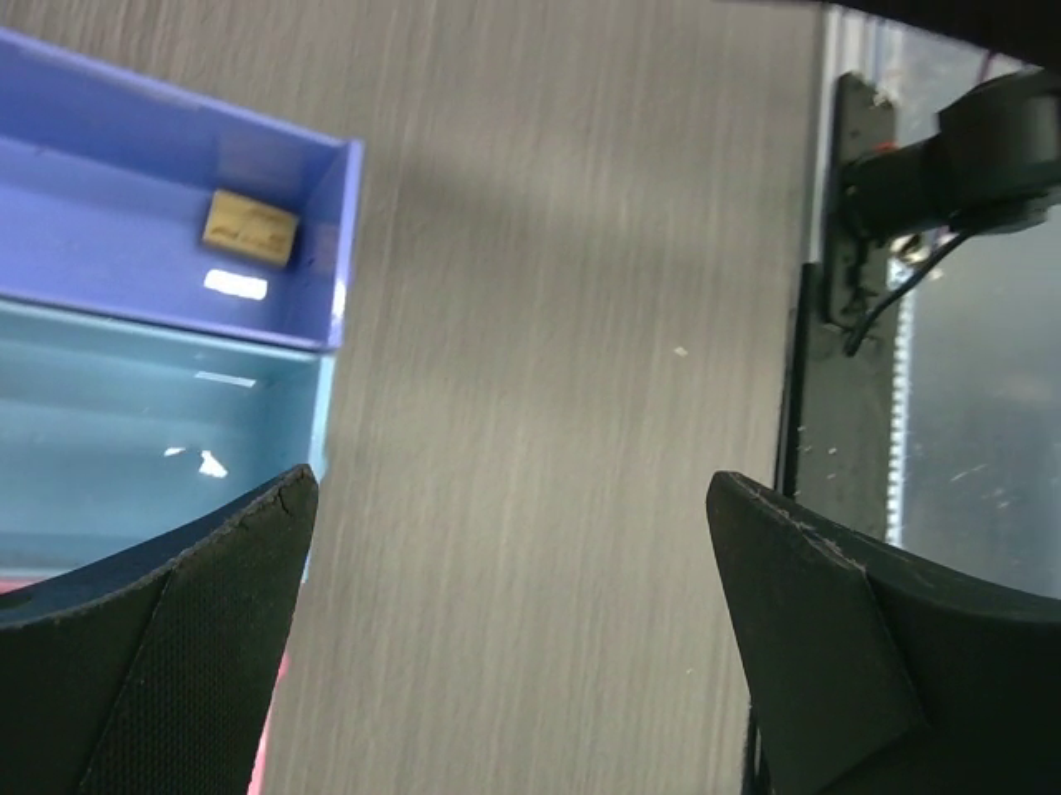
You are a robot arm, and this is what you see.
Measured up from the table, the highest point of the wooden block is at 1.8 cm.
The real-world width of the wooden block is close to 2.2 cm.
